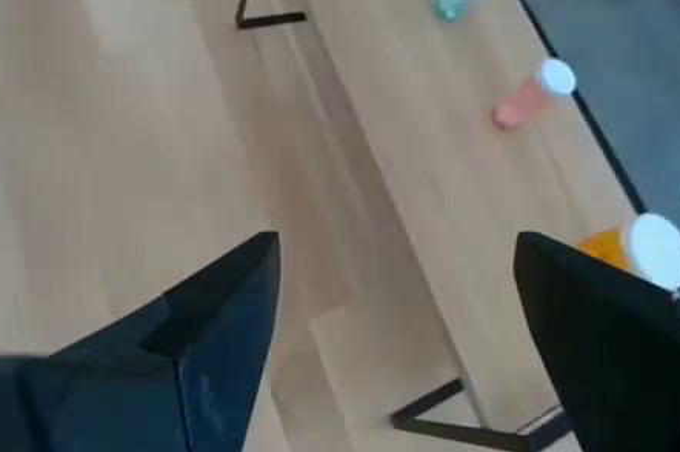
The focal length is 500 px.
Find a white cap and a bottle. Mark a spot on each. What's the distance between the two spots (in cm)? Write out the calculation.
White cap: pixel (654, 243), depth ≈ 29.0 cm
Bottle: pixel (551, 85), depth ≈ 32.2 cm
Difference across the image ≈ 11.0 cm
Depth difference = 32.2 - 29.0 = 3.2 cm
Straight-line distance = sqrt(difference across the image^2 + depth difference^2) = sqrt(11.0^2 + 3.2^2) = 11.5 cm
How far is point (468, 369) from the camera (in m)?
0.294
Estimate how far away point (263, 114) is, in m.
0.481
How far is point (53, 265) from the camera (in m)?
0.375
